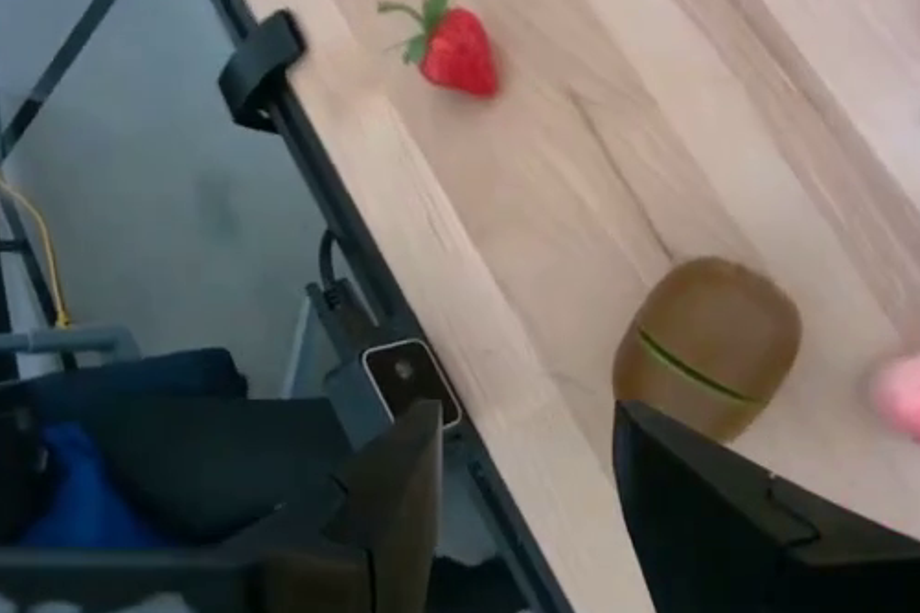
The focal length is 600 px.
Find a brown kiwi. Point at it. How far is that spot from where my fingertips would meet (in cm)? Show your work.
Where the fingertips would meet: at (525, 424), depth ≈ 10.9 cm
Brown kiwi: at (705, 345), depth ≈ 18.6 cm
Forward = object depth - fingertip depth = 18.6 - 10.9 = 7.7 cm
Right of the fingertips ≈ 6.4 cm
Down from the fingertips ≈ -1.1 cm
Straight-line distance = √(forward² + right² + down²) = √(7.7² + 6.4² + (-1.1)²) = 10.1 cm
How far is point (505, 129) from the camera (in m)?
0.256
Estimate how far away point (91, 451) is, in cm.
73.7
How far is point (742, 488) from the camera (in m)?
0.070
